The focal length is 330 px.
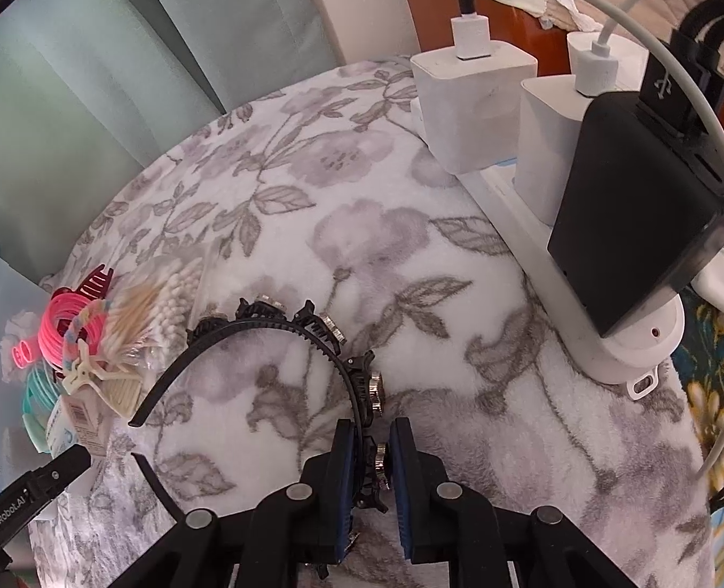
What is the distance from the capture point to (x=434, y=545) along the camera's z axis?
54mm

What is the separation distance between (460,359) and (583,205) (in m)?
0.07

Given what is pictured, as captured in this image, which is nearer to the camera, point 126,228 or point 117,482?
point 117,482

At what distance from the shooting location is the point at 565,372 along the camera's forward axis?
4.16 inches

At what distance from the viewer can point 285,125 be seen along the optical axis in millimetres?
254

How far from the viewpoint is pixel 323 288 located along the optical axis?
0.16m

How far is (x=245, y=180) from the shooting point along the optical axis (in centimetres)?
22.9

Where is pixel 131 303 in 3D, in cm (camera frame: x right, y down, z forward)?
(-14.6, 0.0, 17.0)

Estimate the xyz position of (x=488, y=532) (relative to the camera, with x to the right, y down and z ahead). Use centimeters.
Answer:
(2.7, 5.0, 5.2)

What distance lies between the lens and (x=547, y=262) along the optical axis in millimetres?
106

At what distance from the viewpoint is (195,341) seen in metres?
0.16

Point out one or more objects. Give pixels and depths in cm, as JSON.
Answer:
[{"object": "black headband", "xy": [276, 321], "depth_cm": 14.3}, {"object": "floral blanket", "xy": [361, 233], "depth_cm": 16.6}]

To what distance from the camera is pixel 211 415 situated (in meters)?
0.14

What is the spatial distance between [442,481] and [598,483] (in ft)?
0.22

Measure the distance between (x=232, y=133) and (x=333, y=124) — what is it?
126mm

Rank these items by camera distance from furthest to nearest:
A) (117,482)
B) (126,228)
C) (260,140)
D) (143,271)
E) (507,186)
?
(126,228) > (260,140) > (143,271) > (117,482) > (507,186)

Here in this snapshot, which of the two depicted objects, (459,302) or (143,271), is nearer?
(459,302)

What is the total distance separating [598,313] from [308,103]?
28.6 centimetres
